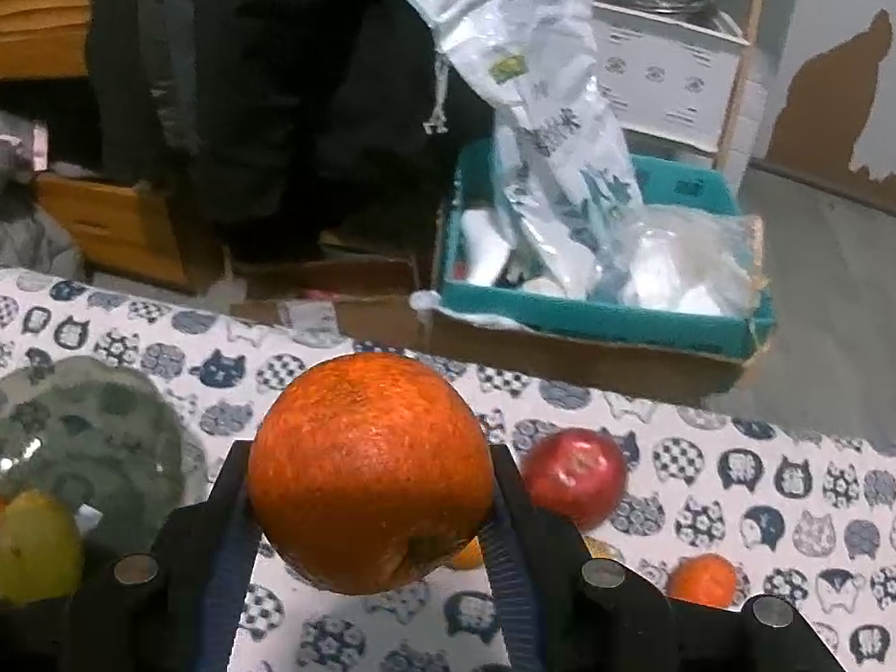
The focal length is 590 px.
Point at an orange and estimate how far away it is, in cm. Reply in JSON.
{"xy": [369, 460], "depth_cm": 9.1}
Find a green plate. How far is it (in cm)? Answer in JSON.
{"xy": [76, 429], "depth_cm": 42.7}
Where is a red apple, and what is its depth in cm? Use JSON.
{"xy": [576, 469], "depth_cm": 32.8}
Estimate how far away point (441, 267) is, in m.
0.61
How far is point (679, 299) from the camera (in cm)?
53.4
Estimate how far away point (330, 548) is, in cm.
9.2
